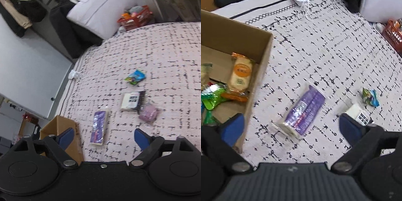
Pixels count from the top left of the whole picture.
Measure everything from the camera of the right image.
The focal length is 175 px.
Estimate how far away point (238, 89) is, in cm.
27.3
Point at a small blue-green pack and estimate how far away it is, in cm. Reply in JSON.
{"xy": [370, 97], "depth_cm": 37.9}
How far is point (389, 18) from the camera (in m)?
0.613
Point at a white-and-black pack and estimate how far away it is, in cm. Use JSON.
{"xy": [358, 114], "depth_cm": 34.3}
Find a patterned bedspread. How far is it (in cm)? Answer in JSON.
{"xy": [329, 49], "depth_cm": 44.6}
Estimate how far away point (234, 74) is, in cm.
28.6
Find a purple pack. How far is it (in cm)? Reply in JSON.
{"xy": [304, 110], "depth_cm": 30.5}
